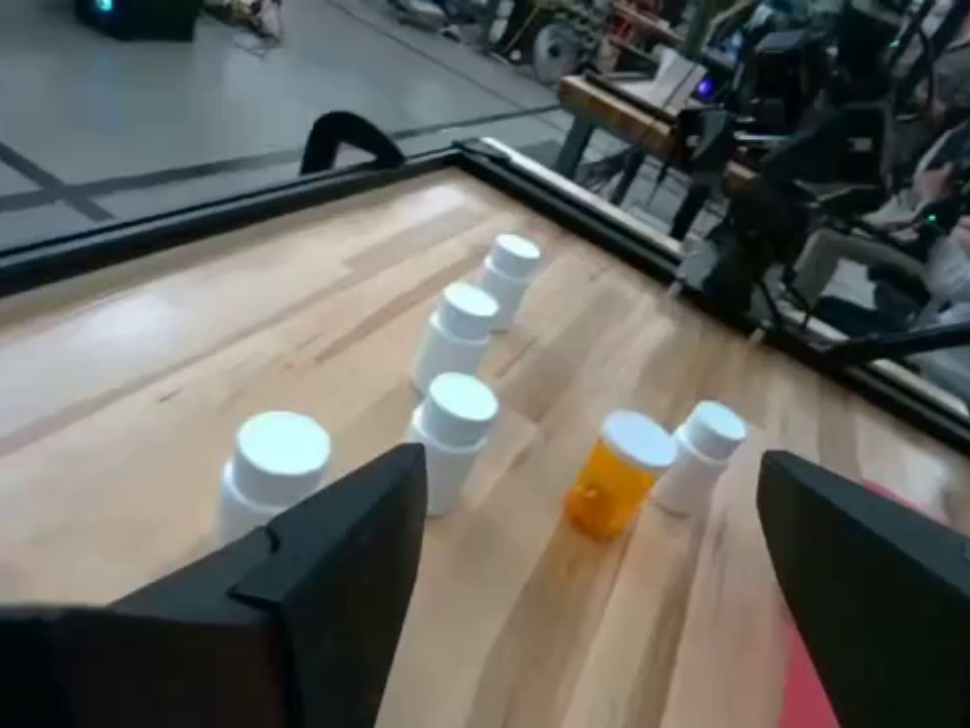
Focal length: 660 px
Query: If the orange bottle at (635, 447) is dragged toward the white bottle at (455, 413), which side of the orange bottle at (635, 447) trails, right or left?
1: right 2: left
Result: 1: right
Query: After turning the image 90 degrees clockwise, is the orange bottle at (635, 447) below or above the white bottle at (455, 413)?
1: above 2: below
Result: 2: below
